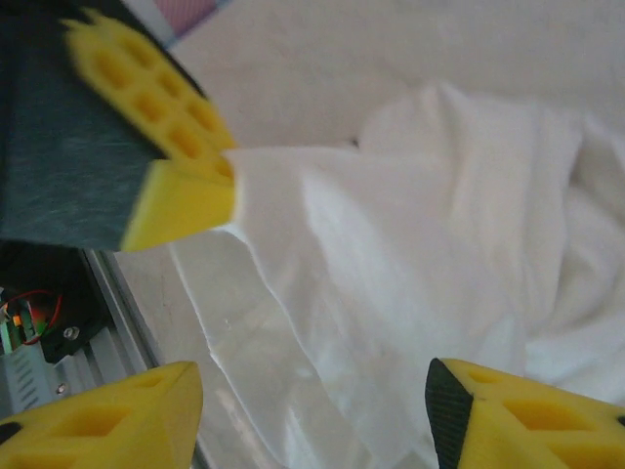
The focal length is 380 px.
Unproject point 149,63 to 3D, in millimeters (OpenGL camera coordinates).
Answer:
(-48, 52, -115)

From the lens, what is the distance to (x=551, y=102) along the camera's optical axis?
0.328 metres

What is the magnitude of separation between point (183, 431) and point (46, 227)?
2.52 inches

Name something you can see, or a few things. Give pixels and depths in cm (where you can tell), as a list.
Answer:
- pale table (371, 50): 43.4 cm
- crumpled white t-shirt (420, 265)

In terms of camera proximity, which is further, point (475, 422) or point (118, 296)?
point (118, 296)

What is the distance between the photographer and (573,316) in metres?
0.191

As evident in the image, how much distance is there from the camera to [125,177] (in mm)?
93

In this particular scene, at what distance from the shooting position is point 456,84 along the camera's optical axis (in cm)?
37.0

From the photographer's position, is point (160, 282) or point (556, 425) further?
point (160, 282)

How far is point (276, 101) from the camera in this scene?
1.459ft

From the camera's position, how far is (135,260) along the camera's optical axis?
0.394 metres

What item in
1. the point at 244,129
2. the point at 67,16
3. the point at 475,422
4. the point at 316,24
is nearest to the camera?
the point at 475,422

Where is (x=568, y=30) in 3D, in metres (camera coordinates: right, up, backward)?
(0.246, 0.193, -0.358)

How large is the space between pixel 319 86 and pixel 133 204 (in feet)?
1.233

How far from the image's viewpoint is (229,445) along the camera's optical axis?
276 mm

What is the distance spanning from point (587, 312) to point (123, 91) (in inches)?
8.79

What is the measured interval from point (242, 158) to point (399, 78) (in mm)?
331

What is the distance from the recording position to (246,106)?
1.500ft
